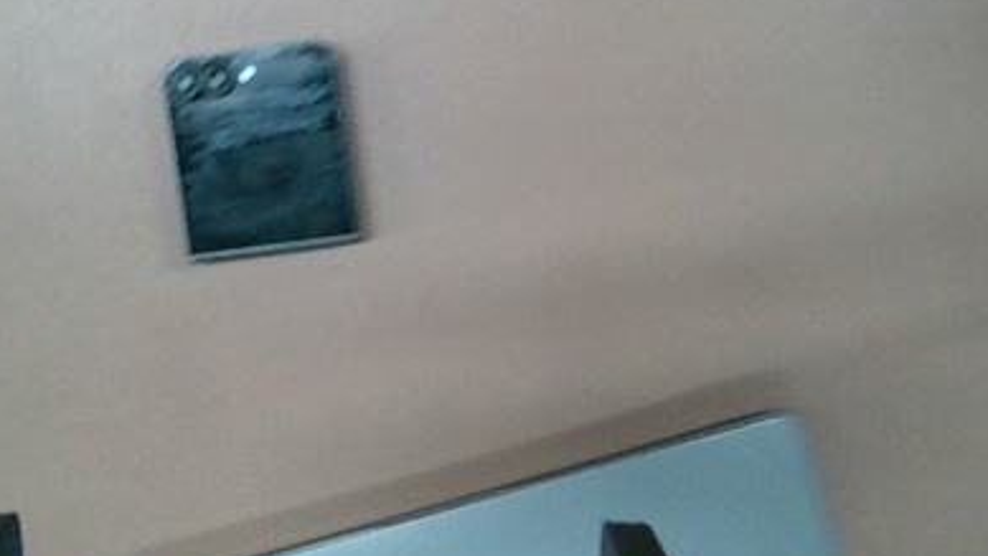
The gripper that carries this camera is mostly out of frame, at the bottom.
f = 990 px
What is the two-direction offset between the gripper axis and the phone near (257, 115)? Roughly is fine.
Left: 4 centimeters, up: 6 centimeters.

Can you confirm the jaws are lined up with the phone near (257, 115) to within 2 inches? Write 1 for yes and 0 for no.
0

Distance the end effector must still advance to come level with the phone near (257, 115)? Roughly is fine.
Around 25 centimeters.

